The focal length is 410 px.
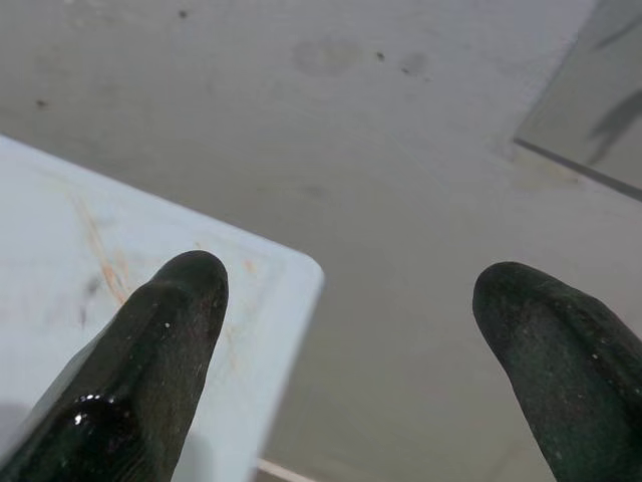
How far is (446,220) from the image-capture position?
505mm

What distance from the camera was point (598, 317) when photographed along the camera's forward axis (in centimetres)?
7.1

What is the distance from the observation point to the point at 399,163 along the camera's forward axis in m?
0.48

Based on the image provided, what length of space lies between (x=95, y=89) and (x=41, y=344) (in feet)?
1.37

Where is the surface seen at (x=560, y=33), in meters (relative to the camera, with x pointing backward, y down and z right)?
(-0.404, -0.213, 0.237)

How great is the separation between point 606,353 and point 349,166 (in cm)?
44.4

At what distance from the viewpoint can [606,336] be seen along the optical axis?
6.7 cm

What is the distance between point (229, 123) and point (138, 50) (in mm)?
130

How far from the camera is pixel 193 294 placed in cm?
7.8

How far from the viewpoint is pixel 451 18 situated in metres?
0.41

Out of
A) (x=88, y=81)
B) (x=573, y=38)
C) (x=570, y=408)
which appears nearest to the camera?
(x=570, y=408)

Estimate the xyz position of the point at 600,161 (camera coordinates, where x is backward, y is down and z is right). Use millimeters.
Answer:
(-447, -93, 306)

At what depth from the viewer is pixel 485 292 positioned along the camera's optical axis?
0.10 metres

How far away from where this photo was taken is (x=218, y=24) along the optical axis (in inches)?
17.43

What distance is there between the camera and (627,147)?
0.44 metres

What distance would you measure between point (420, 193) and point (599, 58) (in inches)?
8.81

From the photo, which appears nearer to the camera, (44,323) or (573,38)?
(44,323)

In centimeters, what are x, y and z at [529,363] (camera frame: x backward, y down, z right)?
(-8.1, 2.4, 4.1)

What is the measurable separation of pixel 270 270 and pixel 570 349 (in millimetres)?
234

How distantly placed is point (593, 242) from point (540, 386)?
0.50m

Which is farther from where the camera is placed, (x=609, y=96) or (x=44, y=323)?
(x=609, y=96)

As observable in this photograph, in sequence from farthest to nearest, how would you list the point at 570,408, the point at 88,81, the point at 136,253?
the point at 88,81, the point at 136,253, the point at 570,408
